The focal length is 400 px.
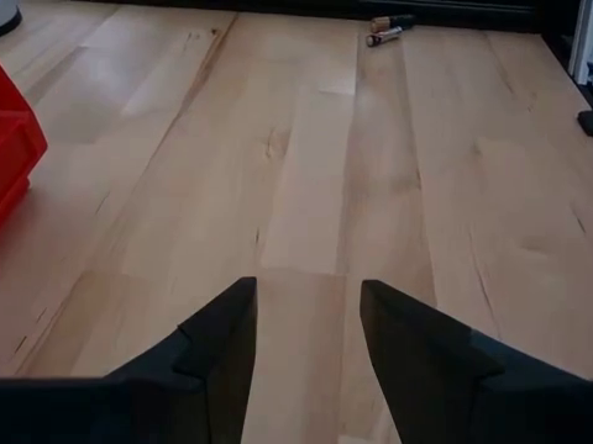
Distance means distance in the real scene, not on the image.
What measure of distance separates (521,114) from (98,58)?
381 mm

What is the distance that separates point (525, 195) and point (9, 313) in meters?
0.307

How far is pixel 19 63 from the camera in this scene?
360 millimetres

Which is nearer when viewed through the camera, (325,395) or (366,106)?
(325,395)

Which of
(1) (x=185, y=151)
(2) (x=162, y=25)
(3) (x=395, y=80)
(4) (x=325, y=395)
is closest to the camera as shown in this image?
(4) (x=325, y=395)

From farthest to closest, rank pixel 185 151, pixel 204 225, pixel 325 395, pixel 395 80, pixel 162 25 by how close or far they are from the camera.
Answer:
pixel 162 25 > pixel 395 80 > pixel 185 151 > pixel 204 225 > pixel 325 395

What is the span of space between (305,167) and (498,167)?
0.134m

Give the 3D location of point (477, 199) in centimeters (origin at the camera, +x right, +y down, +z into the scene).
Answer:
(11.5, -1.4, 26.1)

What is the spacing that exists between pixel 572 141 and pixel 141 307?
1.063ft

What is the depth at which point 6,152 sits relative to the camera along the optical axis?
205 millimetres

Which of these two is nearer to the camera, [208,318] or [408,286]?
[208,318]

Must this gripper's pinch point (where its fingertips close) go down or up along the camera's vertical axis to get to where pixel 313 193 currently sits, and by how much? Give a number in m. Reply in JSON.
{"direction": "up", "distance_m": 0.039}

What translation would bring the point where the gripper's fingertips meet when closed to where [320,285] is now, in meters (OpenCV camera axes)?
(0.009, 0.013, 0.100)

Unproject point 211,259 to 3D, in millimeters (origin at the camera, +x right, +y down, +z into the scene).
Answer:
(-47, 21, 217)

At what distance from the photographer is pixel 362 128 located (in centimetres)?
30.9

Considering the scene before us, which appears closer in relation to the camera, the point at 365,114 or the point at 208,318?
the point at 208,318

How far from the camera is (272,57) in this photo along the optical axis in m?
0.385

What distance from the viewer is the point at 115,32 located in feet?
1.350

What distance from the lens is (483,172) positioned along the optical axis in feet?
0.921

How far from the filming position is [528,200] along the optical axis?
26.3cm

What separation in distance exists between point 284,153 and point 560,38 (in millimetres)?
342

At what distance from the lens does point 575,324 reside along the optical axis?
0.663ft

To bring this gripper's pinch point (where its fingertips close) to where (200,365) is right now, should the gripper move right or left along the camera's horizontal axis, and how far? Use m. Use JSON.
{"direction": "left", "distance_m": 0.017}

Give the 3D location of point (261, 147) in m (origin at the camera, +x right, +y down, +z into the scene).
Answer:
(-0.026, -0.054, 0.288)

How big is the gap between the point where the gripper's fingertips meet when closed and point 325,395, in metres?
0.083

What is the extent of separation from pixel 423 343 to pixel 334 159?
0.219m

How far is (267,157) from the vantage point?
28.0 centimetres
